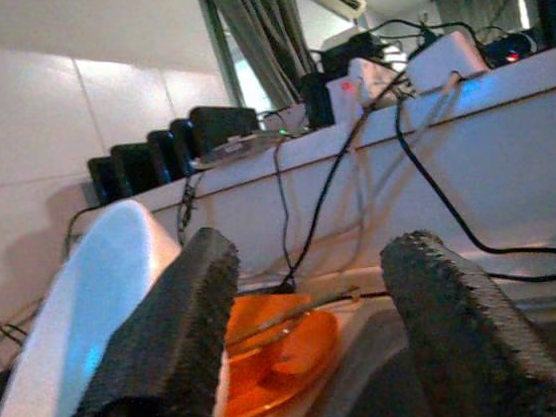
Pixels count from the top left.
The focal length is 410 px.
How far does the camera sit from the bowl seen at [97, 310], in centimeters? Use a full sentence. The estimated depth of the bowl seen at [97, 310] from the camera is 25.0 centimeters.
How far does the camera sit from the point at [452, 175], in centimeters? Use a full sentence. The estimated depth of the point at [452, 175] from the camera is 46.0 centimeters.
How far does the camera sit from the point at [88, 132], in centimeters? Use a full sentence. The estimated depth of the point at [88, 132] from the camera is 95.7 centimeters.
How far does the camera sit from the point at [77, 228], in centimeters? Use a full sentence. The estimated depth of the point at [77, 228] from the camera is 84.4 centimeters.
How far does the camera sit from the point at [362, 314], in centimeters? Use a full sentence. The estimated depth of the point at [362, 314] from the camera is 49.0 centimeters.
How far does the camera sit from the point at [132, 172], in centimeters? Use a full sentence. The estimated depth of the point at [132, 172] from the camera is 81.3 centimeters.
